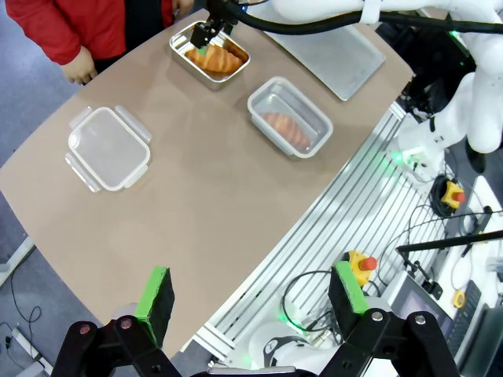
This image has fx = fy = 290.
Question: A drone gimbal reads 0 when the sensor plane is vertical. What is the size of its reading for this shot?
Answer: About 72°

